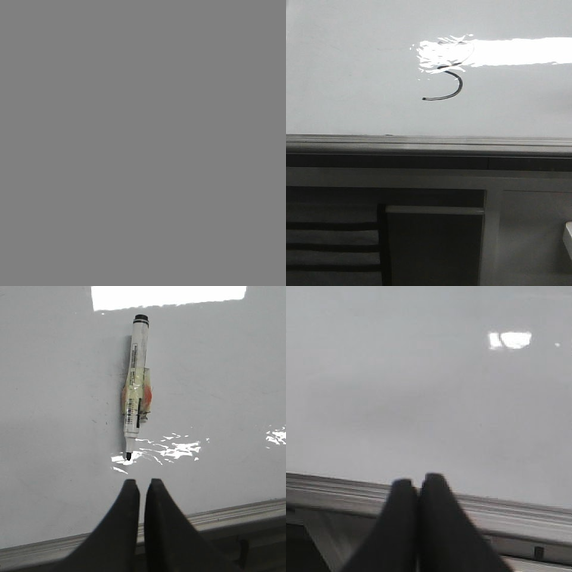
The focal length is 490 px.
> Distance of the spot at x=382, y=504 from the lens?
0.287 metres
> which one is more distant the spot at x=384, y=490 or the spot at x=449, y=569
the spot at x=384, y=490
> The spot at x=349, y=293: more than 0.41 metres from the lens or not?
no
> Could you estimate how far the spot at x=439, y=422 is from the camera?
0.273 metres
